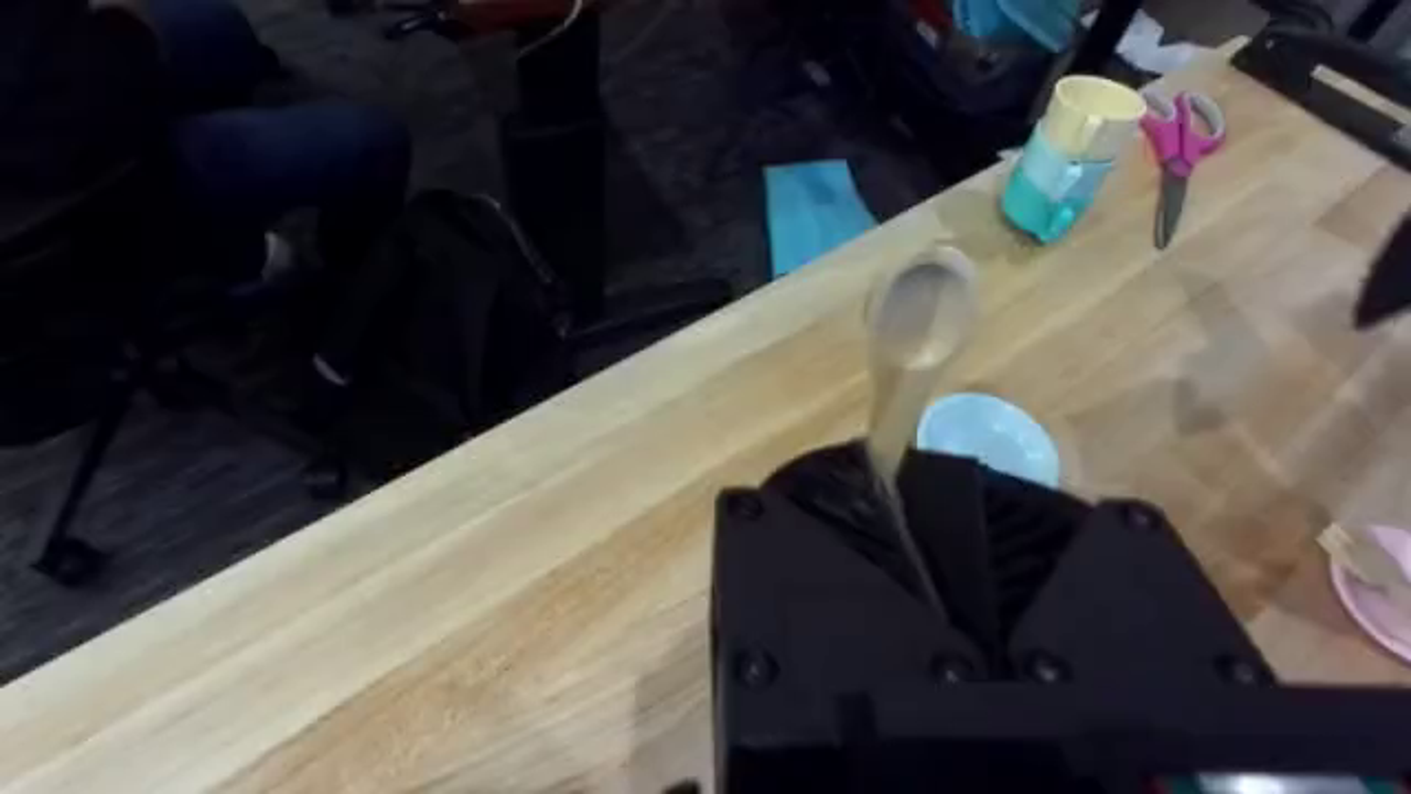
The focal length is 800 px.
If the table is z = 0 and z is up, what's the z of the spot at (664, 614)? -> Measured up from the table, the spot at (664, 614) is at 0.000 m.
